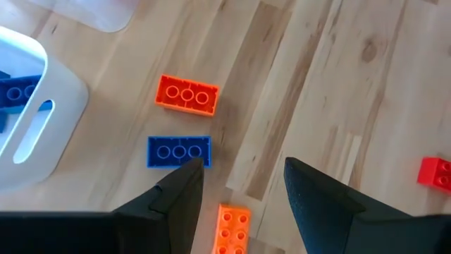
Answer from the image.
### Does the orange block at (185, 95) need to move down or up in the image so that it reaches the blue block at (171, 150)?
down

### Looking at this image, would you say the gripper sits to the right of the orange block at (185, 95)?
yes

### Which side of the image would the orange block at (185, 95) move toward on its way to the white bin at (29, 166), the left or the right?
left

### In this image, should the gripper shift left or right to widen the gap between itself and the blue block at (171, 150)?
right

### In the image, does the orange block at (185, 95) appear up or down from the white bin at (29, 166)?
up

